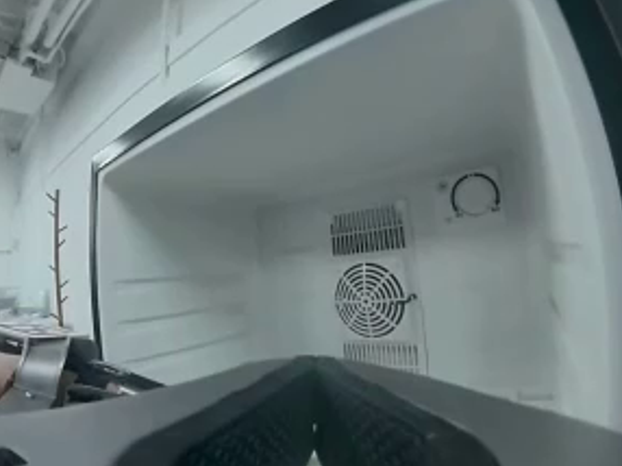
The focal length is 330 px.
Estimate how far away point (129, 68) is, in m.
1.733
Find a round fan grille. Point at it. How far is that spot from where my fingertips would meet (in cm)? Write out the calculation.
Where the fingertips would meet: pixel (300, 348), depth ≈ 10.7 cm
Round fan grille: pixel (372, 301), depth ≈ 33.0 cm
Ahead = object depth - fingertip depth = 33.0 - 10.7 = 22.3 cm
Right of the fingertips ≈ 6.2 cm
Down from the fingertips ≈ 5.9 cm
Distance = √(ahead² + right² + down²) = √(22.3² + 6.2² + 5.9²) = 23.9 cm
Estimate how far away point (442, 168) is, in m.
0.311
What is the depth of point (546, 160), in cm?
13.6
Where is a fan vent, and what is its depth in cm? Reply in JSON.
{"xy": [377, 227], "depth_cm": 34.7}
